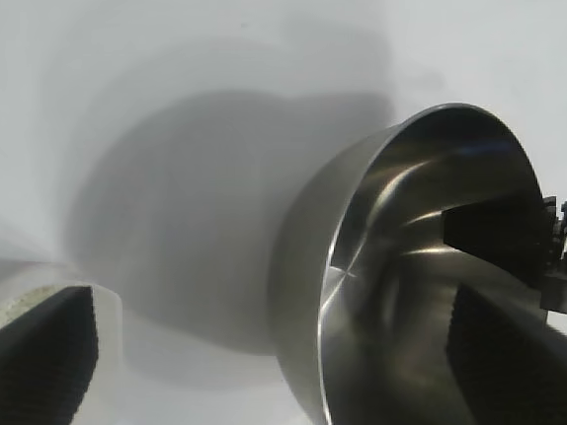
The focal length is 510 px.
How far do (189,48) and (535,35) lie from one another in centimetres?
37.9

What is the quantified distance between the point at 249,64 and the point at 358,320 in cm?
19.7

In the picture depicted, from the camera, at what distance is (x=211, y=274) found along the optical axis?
33.9 centimetres

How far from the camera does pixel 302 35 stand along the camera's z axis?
1.221 ft

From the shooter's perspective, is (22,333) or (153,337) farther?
(153,337)

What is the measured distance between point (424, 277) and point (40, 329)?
31.0 cm

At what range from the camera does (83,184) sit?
11.54 inches

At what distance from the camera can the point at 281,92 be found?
1.193ft

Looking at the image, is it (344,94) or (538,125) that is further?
(538,125)

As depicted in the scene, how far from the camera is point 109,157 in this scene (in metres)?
0.300

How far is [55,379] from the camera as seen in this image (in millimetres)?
103

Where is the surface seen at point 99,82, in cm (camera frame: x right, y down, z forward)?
(-10.7, -7.6, 29.7)

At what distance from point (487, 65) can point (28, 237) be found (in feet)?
1.351

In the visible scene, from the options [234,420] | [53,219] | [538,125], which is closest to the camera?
[53,219]

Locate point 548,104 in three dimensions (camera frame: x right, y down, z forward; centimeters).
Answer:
(27.3, -11.2, 53.0)

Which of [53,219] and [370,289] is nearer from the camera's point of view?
[53,219]

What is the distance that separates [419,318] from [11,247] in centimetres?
26.4

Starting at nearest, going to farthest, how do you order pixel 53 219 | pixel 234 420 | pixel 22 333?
pixel 22 333 < pixel 53 219 < pixel 234 420

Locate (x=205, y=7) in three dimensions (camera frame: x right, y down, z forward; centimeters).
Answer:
(-5.1, -13.4, 33.2)

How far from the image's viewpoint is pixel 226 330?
346mm

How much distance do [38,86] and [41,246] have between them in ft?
0.288

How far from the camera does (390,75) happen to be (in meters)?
0.415

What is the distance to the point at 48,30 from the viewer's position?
0.919 feet
